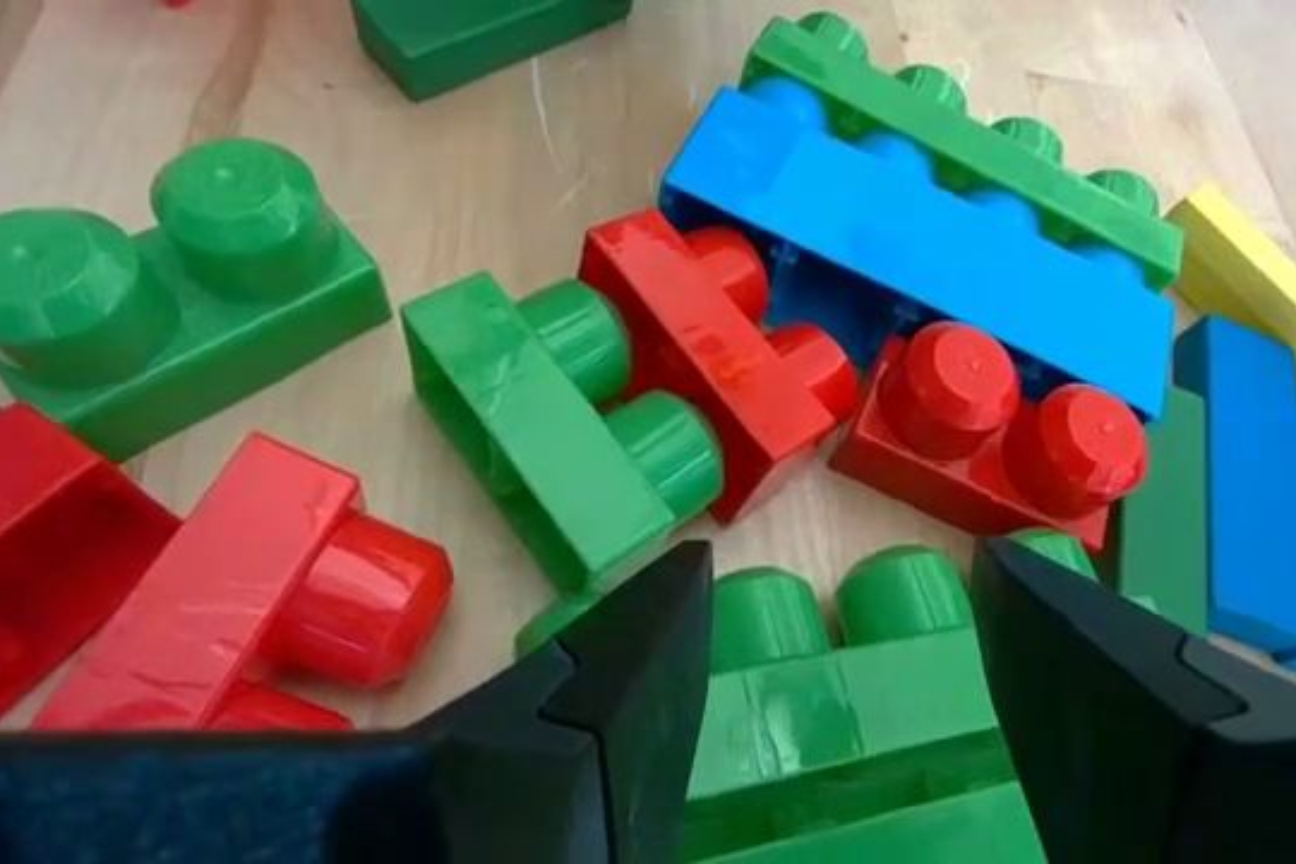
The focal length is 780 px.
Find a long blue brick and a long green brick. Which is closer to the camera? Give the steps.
Long blue brick: pixel (896, 255), depth ≈ 18.1 cm
Long green brick: pixel (594, 478), depth ≈ 14.2 cm
Compare the depths: 14.2 < 18.1
Closer to the camera: long green brick
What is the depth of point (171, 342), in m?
0.14
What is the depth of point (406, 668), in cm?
14.6
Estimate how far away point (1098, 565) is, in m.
0.19
